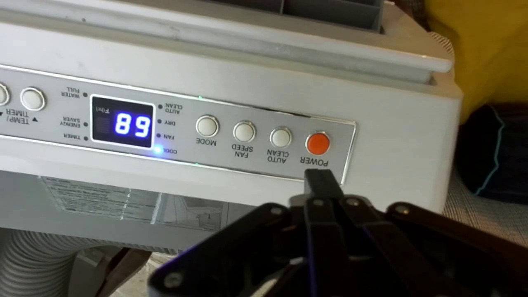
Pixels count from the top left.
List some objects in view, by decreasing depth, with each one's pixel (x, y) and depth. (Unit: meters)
- gray flexible exhaust hose: [32, 264], 0.579 m
- dark blue cloth: [491, 153], 0.478 m
- yellow cloth: [489, 38], 0.436 m

